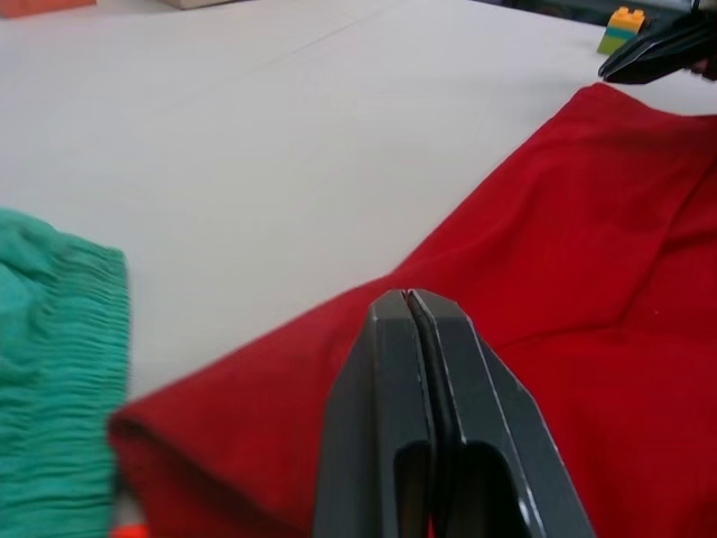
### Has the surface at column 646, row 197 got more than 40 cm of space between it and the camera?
Nope

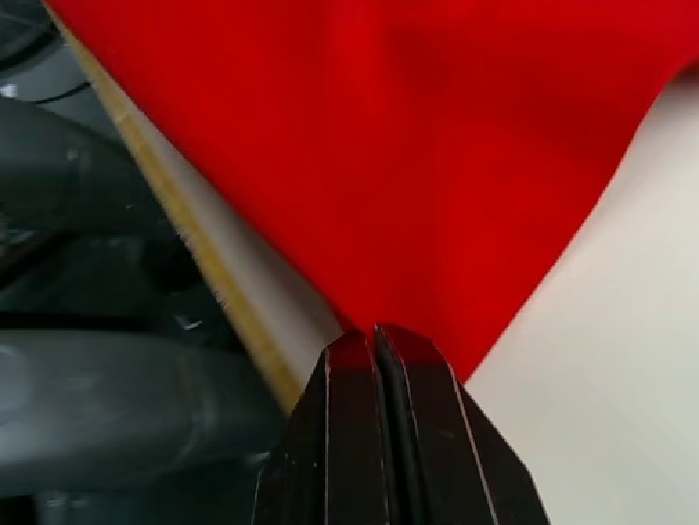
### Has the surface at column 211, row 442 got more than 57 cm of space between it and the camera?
Nope

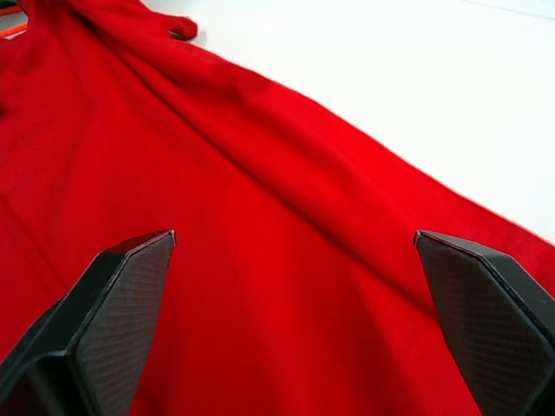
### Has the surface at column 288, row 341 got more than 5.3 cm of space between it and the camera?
Yep

